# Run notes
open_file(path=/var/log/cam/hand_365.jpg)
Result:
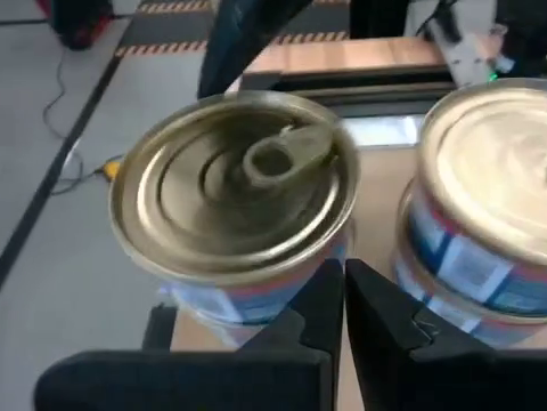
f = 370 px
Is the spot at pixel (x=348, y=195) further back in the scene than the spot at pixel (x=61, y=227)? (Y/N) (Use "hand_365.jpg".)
N
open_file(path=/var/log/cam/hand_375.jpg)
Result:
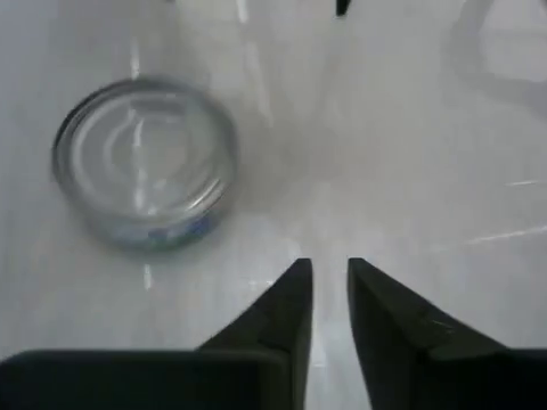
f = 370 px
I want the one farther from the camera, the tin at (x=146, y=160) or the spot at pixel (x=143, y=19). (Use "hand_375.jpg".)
Probably the spot at pixel (x=143, y=19).
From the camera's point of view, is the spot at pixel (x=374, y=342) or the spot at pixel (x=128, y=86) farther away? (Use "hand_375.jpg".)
That's the spot at pixel (x=128, y=86).
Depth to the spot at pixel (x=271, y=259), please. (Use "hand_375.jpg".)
Depth: 0.196 meters.
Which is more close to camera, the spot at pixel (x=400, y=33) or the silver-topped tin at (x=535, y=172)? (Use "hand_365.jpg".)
The silver-topped tin at (x=535, y=172) is in front.
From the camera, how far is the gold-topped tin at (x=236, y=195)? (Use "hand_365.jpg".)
The depth is 0.128 meters.
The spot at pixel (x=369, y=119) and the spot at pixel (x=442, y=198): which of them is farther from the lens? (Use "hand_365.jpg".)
My answer is the spot at pixel (x=369, y=119).
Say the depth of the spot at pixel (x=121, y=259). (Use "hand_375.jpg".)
0.188 meters.
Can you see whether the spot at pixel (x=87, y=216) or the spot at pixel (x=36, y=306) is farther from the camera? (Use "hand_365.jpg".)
The spot at pixel (x=87, y=216).
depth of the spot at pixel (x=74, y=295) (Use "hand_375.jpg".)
Approximately 0.179 meters.
